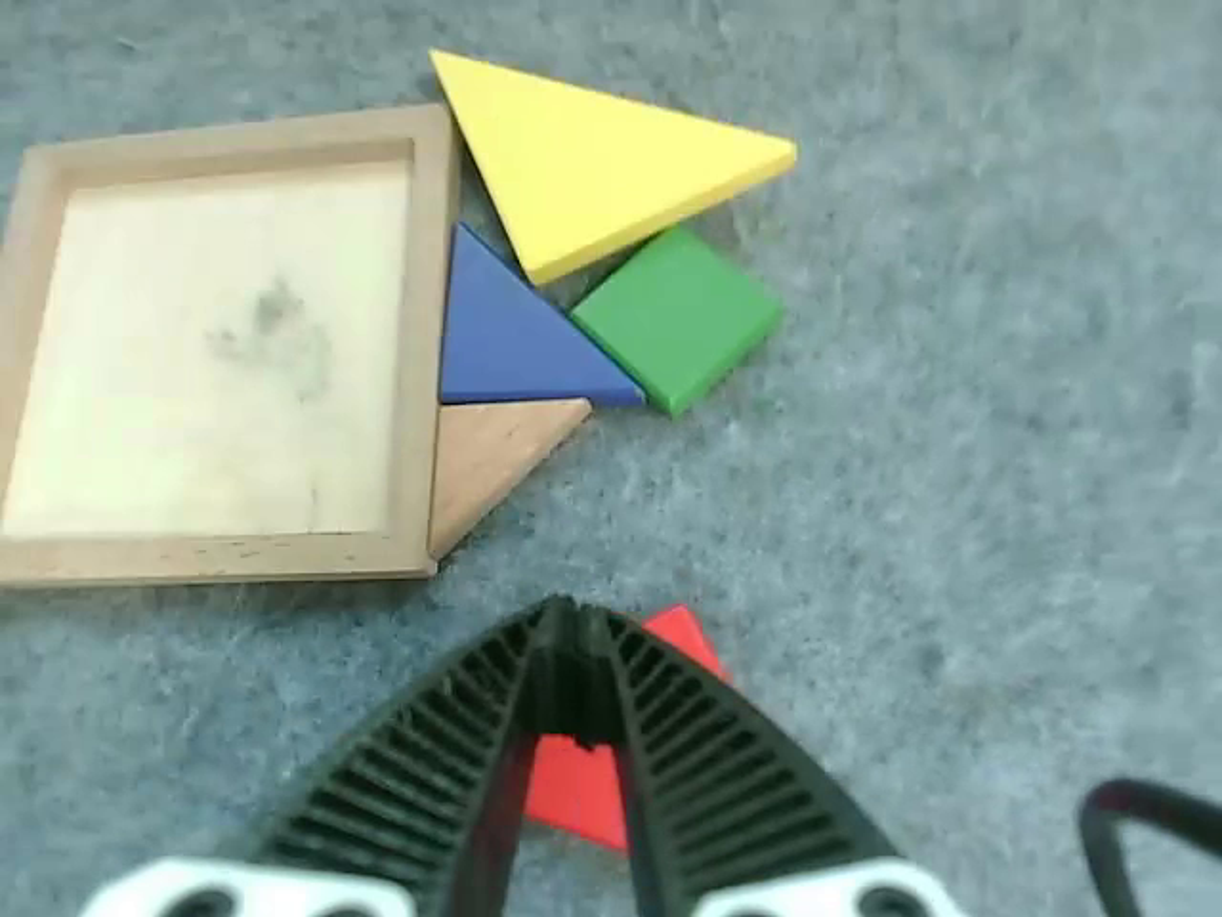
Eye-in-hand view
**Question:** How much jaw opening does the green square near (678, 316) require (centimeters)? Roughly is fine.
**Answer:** Probably around 3 centimeters.

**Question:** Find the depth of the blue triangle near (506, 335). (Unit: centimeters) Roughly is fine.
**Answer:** Estimated at 20 centimeters.

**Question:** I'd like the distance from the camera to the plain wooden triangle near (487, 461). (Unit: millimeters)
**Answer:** It's roughly 189 millimeters from the lens.

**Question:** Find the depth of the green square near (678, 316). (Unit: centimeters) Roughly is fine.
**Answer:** Depth: 19 centimeters.

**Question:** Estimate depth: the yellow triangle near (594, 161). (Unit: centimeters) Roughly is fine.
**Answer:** Somewhere near 20 centimeters.

